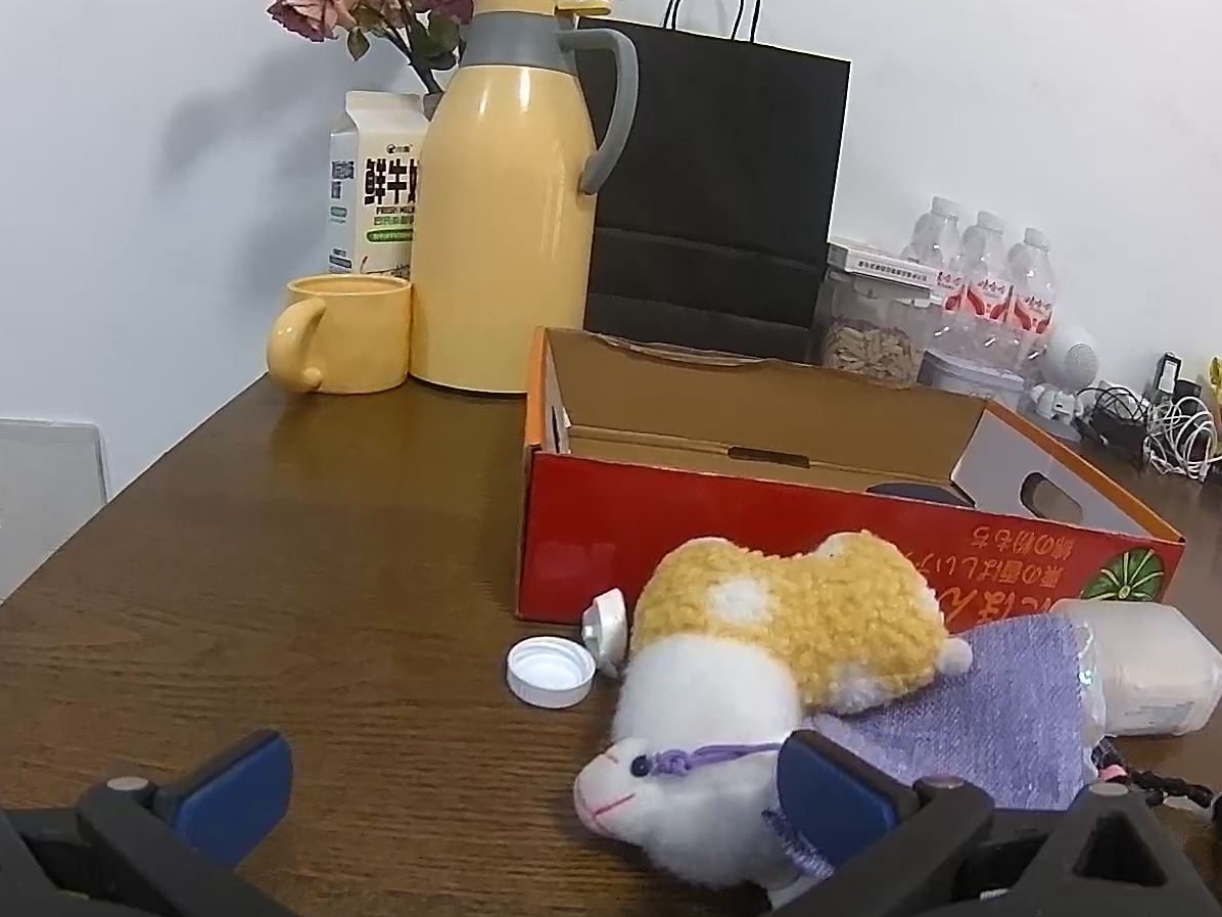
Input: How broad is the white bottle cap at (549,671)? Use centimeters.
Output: 3.0
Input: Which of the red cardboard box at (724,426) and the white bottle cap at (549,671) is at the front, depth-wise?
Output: white bottle cap
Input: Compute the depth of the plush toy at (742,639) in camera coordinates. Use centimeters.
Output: 21.3
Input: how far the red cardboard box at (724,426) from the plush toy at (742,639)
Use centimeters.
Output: 30.4
